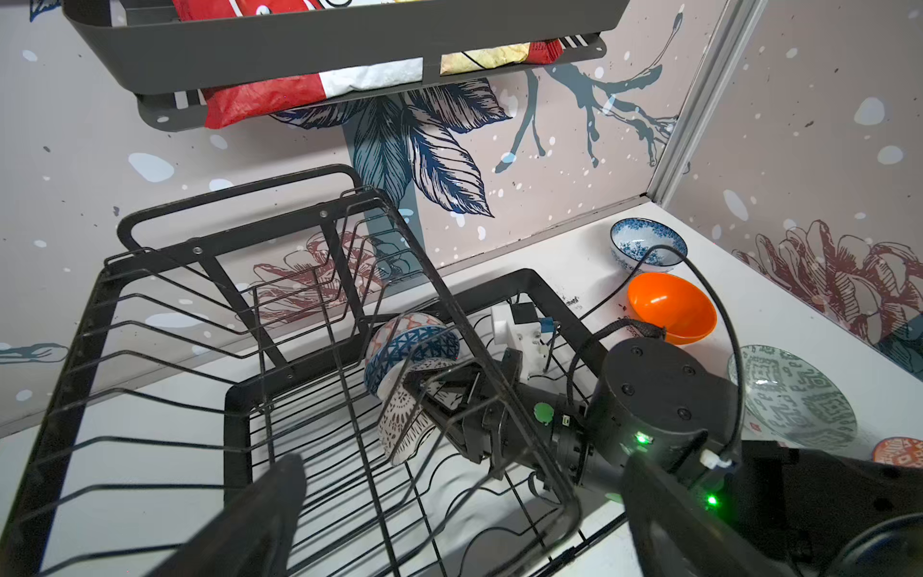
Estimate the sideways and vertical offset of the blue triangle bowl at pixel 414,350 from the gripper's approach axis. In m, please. Left by 0.047m, down by 0.124m.
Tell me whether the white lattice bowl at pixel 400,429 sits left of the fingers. Yes.
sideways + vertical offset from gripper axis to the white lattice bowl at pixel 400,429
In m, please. Left by 0.054m, down by 0.159m.
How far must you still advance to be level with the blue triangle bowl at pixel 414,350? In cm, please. 21.0cm.
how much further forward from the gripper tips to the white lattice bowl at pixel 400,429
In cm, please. 14.6cm.
